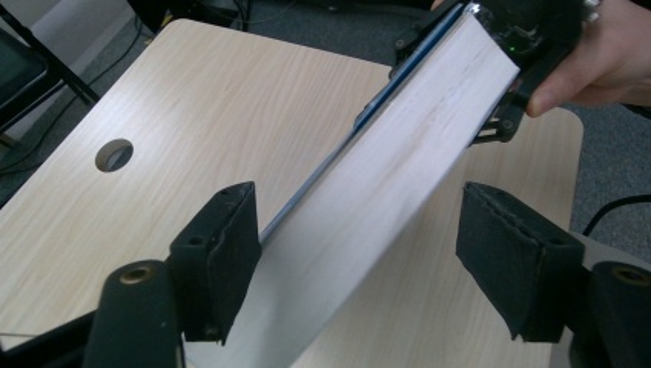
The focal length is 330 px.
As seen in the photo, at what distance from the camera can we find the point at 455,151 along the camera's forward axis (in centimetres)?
15.0

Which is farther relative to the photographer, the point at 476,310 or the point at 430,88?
the point at 476,310

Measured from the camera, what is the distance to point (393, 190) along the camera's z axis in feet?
0.47

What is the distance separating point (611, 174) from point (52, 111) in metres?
2.11

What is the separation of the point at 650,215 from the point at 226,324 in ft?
4.50

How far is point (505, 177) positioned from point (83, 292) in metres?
0.47

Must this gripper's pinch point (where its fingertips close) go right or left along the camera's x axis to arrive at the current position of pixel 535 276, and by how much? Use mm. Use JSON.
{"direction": "right", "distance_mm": 33}

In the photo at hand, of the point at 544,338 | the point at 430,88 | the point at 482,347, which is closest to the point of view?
the point at 544,338

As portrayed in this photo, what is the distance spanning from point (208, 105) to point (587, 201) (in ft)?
3.80

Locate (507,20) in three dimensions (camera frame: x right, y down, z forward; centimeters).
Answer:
(10.6, -9.6, 19.2)

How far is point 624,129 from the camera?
3.742 feet

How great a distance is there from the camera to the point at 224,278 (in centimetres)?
7.6

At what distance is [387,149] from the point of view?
5.74 inches

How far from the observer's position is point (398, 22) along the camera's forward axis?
1.44 m

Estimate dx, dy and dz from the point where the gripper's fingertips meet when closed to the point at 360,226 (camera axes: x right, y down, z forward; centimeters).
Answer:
(0.5, 1.0, 2.5)

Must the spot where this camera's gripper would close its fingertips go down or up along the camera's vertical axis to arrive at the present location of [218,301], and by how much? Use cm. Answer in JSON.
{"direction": "down", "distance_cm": 1.8}

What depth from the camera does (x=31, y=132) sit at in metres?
1.34

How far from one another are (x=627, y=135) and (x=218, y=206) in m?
1.50

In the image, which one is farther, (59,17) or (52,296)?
(59,17)

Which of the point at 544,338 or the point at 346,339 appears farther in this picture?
the point at 346,339

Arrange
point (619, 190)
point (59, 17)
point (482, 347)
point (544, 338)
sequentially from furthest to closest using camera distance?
point (59, 17)
point (619, 190)
point (482, 347)
point (544, 338)

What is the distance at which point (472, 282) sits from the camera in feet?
1.05

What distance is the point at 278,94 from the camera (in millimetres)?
449

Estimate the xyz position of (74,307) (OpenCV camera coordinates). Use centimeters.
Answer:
(-26.0, 12.7, 34.2)

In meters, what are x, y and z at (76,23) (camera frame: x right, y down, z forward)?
(-1.083, -0.699, 1.433)

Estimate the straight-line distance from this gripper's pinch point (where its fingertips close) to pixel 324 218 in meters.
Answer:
0.03

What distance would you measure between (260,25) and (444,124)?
1564mm
